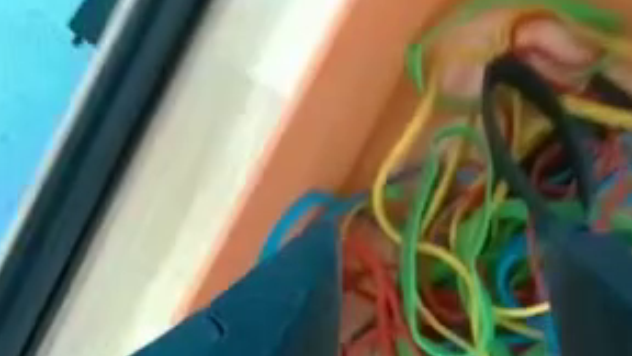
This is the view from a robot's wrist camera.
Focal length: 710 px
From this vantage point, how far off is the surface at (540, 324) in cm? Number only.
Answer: 20.7
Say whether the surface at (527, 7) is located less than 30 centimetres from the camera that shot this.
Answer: Yes.
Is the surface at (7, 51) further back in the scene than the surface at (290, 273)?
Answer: Yes.
